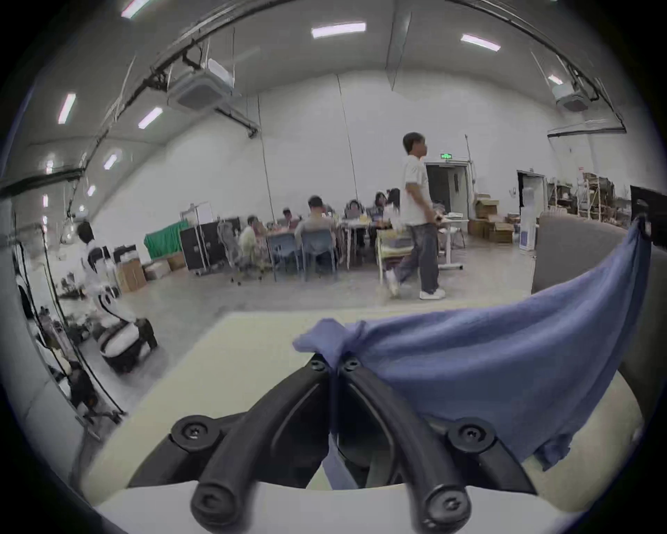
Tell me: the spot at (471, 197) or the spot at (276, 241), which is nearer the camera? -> spot at (276, 241)
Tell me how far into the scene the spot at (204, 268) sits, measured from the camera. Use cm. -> 426
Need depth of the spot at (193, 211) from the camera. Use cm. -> 603
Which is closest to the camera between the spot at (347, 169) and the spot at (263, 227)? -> spot at (263, 227)
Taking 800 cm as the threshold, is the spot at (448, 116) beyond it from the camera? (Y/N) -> N
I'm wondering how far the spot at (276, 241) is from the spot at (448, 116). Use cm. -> 616
